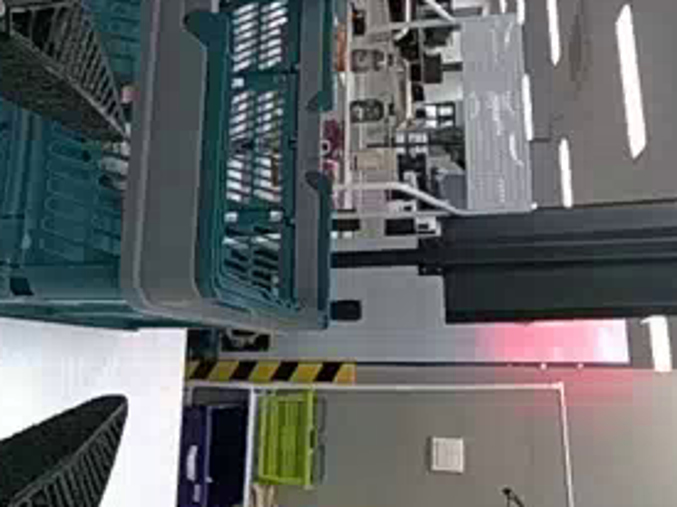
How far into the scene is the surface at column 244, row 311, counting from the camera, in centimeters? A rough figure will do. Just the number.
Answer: 36
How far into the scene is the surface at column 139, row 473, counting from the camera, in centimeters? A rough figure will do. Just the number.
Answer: 65
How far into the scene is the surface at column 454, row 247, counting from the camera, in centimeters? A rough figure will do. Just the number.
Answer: 151
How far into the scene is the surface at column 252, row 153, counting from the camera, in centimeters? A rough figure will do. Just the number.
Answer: 65
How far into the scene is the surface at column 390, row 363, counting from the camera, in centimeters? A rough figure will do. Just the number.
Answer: 225
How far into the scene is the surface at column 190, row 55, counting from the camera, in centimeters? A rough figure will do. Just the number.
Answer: 33
